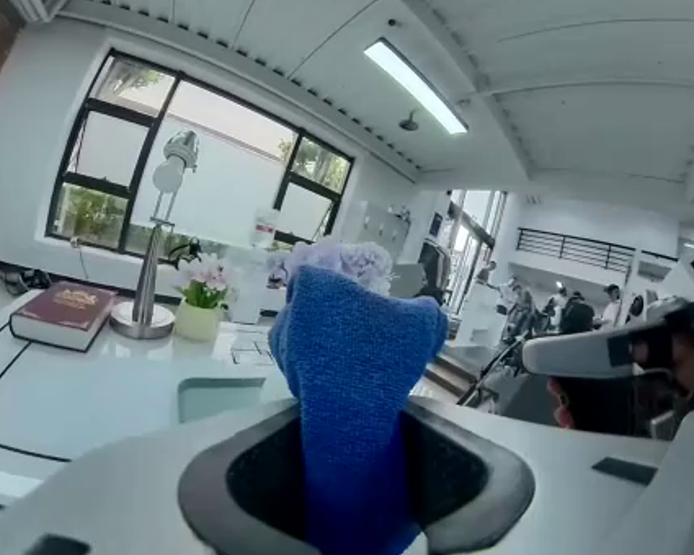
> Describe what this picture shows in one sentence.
A gripper holds a blue cloth near a white table with a metal lamp, a thick red book and a potted flower, in a bright room with windows and people in the background.
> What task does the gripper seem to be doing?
Holding a cloth
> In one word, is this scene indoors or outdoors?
Indoors
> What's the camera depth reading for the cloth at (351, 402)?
Roughly 0.08 metres from the viewpoint.
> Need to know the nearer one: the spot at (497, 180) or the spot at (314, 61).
That's the spot at (314, 61).
